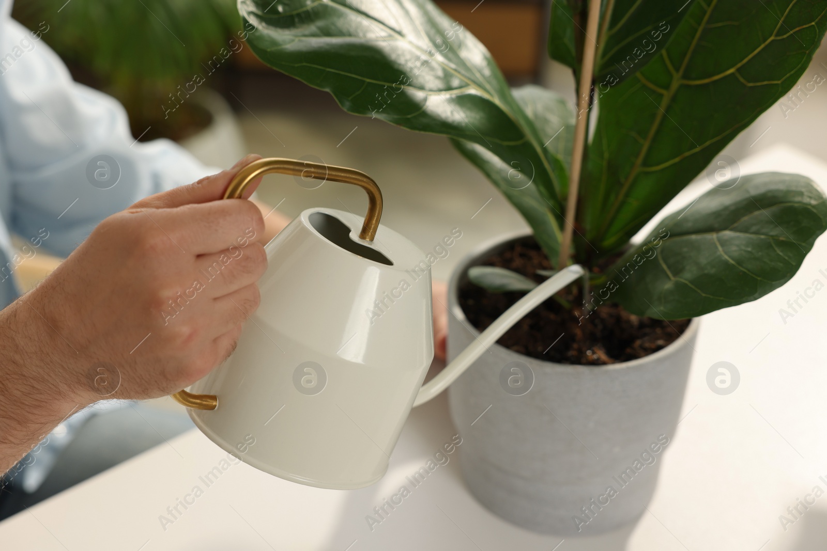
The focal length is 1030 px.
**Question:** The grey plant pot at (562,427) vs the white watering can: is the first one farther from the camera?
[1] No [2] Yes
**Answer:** 2

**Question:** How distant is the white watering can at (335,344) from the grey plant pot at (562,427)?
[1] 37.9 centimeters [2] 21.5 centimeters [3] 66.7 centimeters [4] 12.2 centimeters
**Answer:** 2

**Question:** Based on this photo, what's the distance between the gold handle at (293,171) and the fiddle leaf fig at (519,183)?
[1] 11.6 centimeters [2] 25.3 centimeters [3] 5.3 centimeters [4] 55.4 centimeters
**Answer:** 2

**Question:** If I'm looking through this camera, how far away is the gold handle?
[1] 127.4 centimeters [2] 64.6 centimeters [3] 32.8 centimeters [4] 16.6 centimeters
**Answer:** 2

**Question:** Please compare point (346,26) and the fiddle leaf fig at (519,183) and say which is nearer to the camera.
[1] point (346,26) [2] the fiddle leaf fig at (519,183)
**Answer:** 1

